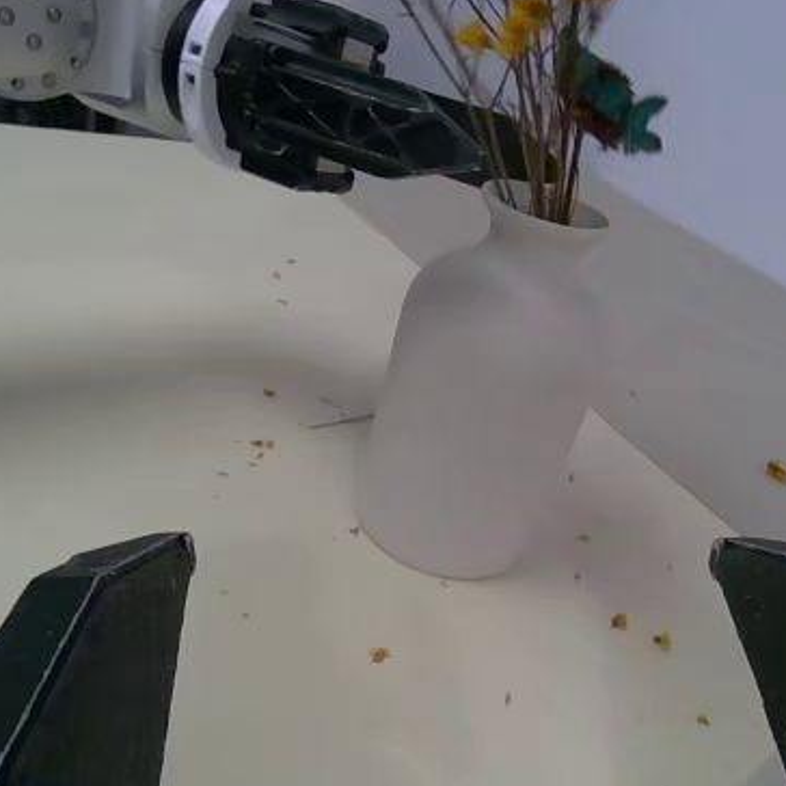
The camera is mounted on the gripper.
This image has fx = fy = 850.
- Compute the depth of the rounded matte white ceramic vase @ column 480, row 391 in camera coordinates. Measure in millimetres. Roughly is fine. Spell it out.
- Two hundred eighty-nine millimetres
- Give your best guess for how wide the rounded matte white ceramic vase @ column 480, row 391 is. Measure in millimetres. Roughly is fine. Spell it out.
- Seventy-four millimetres
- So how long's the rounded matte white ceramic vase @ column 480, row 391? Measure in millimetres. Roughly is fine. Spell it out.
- One hundred thirty-seven millimetres
